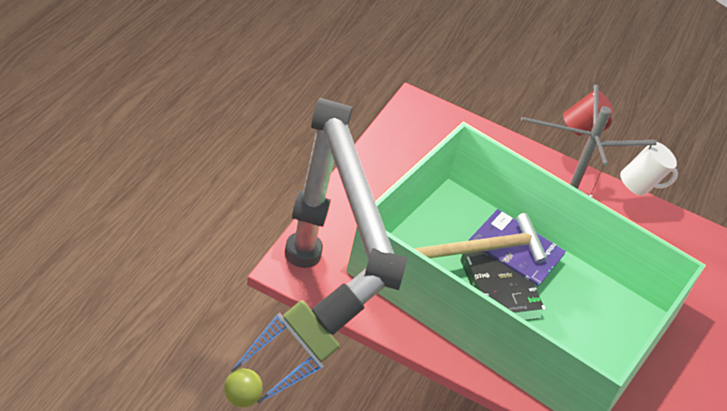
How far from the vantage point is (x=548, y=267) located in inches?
94.68

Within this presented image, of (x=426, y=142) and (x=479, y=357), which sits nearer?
(x=479, y=357)

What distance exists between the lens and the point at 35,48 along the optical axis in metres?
3.68

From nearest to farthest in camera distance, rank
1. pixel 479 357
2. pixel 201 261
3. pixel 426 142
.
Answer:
pixel 479 357
pixel 426 142
pixel 201 261

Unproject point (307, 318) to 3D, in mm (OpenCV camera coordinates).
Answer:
(-97, 196, 1948)

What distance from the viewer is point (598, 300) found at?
7.945 feet

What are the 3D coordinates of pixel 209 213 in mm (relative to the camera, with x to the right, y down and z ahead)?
(-452, 24, 3307)

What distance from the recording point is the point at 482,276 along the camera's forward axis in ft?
7.77

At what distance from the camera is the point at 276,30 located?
3.95 metres

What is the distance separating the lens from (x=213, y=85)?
3700 mm

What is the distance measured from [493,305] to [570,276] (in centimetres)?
37.3

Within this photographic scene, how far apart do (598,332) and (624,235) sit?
21.2cm

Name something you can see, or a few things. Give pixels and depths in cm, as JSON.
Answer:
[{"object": "mug", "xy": [585, 113], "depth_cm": 249.5}, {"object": "ball", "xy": [243, 388], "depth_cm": 192.7}]

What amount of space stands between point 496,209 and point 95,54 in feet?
5.79

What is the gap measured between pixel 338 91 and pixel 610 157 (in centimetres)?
94.0

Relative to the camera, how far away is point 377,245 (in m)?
1.98

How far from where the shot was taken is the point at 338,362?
3.01 metres

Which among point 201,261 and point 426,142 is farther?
point 201,261
